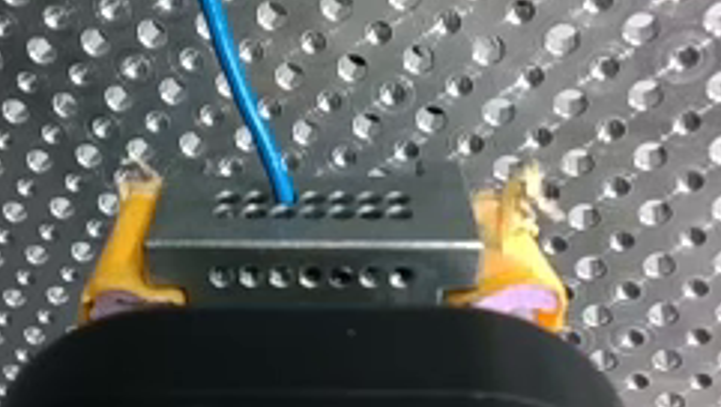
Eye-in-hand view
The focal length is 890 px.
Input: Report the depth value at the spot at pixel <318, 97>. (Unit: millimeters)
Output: Roughly 275 millimeters from the viewpoint.
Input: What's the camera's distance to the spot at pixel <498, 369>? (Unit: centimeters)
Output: Approximately 8.1 centimeters.
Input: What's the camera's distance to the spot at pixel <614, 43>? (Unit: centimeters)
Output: About 24.8 centimeters.
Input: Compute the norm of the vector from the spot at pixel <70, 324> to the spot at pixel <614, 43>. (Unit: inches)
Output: Straight line: 9.3 inches.
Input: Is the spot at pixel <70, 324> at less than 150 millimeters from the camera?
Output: No.
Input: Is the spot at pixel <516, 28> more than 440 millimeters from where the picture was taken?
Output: No.
